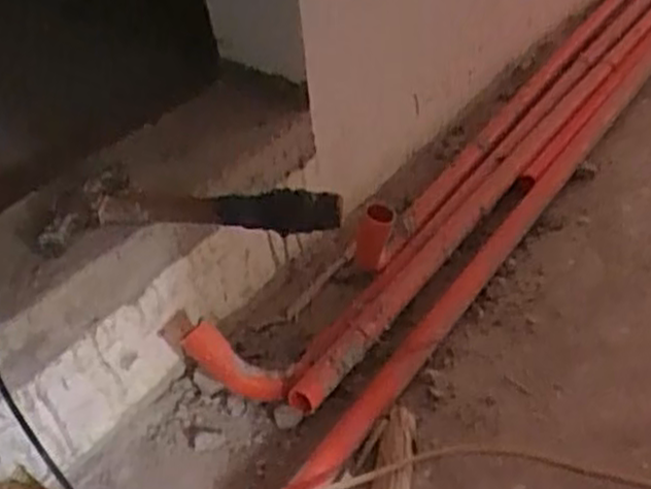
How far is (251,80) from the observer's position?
1.02 meters

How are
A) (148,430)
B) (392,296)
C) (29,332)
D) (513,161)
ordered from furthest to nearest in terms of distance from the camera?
(513,161)
(392,296)
(148,430)
(29,332)

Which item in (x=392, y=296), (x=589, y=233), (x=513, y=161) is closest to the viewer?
(x=392, y=296)

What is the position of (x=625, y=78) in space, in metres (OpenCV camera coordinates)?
(0.635, -0.350, 1.652)

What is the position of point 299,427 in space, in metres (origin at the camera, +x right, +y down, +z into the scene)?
(-0.028, 0.193, 0.842)

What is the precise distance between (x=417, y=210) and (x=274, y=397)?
432mm

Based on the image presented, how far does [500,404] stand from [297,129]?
394 millimetres

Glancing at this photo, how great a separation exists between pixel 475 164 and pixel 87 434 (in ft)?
2.54

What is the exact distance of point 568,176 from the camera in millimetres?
1290

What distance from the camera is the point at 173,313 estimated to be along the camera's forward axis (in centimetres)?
85.5

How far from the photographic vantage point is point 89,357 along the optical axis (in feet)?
2.53

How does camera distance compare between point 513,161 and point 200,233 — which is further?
point 513,161

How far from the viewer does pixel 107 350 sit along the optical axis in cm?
79.3

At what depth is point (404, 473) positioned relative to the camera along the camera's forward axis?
0.77 m

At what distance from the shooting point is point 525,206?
1204 mm

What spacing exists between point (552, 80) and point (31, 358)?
4.306 feet

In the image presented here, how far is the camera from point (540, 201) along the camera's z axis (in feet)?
3.98

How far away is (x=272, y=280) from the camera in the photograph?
98.7 centimetres

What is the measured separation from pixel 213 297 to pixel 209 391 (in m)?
0.11

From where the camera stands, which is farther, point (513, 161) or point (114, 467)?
point (513, 161)

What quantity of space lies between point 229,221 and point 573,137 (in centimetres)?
85.1

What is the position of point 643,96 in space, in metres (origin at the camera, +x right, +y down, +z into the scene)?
(0.637, -0.296, 1.564)

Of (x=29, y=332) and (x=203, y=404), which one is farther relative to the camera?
(x=203, y=404)
